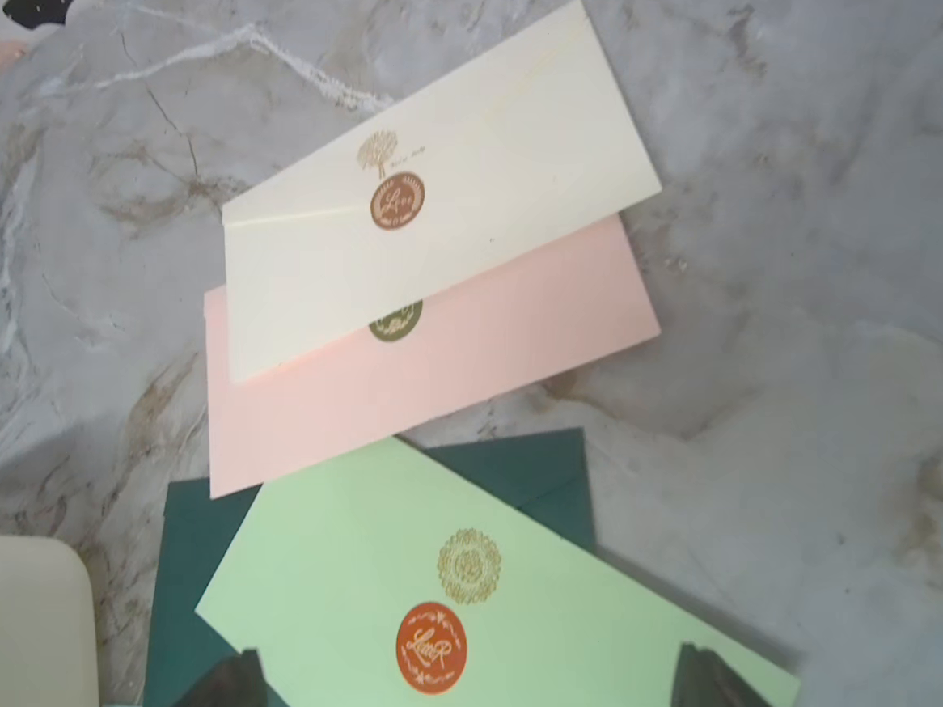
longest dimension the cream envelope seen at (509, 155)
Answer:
Roughly 21.7 cm.
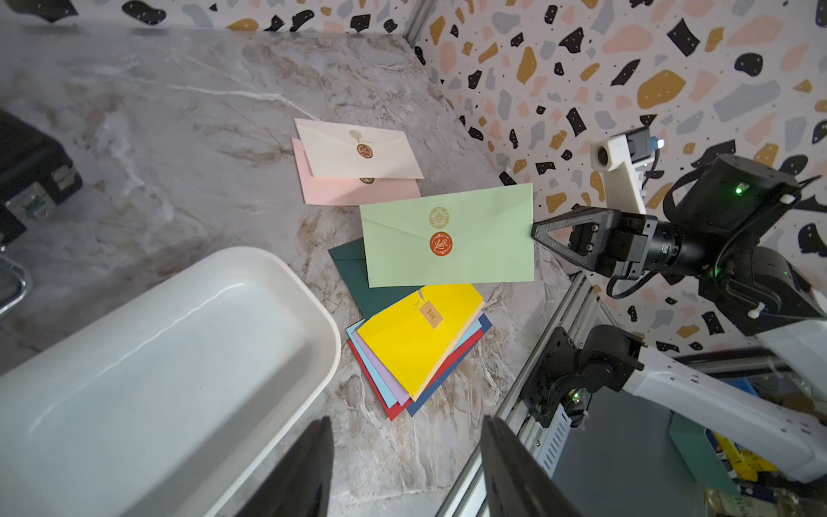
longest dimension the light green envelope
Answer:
Roughly 19.1 cm.
